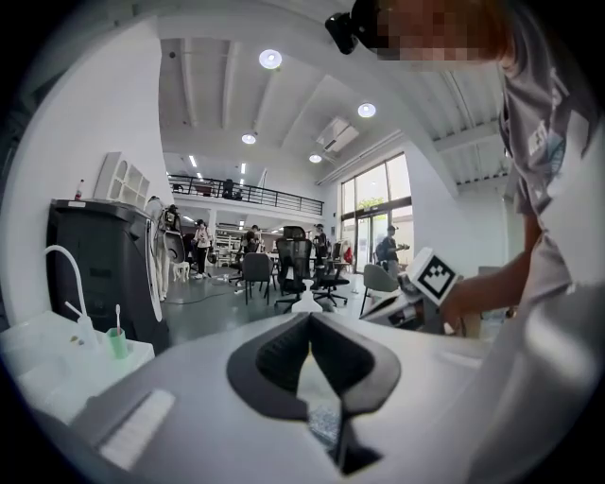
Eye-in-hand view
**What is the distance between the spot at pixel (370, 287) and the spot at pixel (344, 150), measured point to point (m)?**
About 6.149 m apart.

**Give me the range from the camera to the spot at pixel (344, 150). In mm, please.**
It's roughly 5528 mm from the lens.

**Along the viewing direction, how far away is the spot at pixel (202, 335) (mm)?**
Approximately 1083 mm.

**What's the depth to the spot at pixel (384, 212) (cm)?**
About 475.3 cm from the camera.

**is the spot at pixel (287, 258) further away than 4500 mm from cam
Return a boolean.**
false

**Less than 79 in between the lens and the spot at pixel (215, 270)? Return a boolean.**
false

